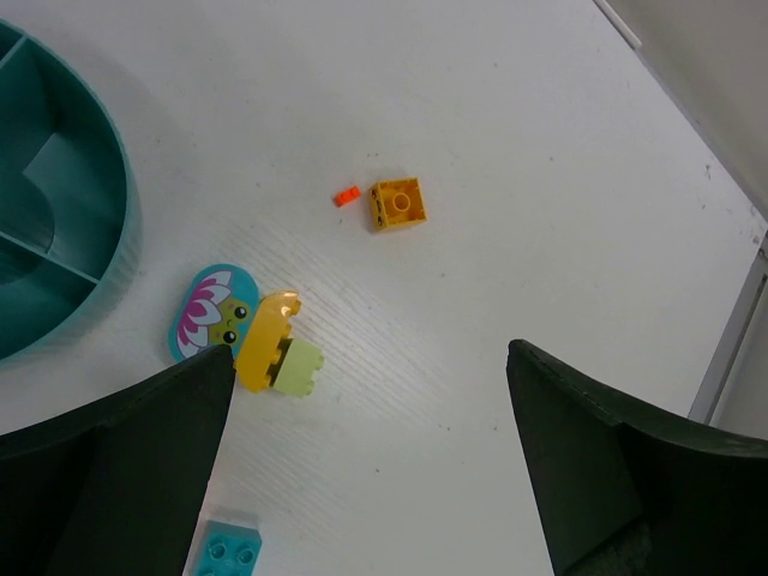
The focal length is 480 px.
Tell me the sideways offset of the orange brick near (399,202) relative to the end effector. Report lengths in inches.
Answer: right by 0.6 inches
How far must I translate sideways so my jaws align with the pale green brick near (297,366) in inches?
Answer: left by 1.9 inches
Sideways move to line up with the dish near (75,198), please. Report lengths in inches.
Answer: left by 6.3 inches
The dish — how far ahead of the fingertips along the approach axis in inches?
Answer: 4.7 inches
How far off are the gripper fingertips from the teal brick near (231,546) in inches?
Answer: 7.5 inches
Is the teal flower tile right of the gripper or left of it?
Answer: left
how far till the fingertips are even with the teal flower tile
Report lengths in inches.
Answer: 3.2 inches
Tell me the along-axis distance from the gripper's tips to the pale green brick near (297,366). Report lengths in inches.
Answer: 2.5 inches
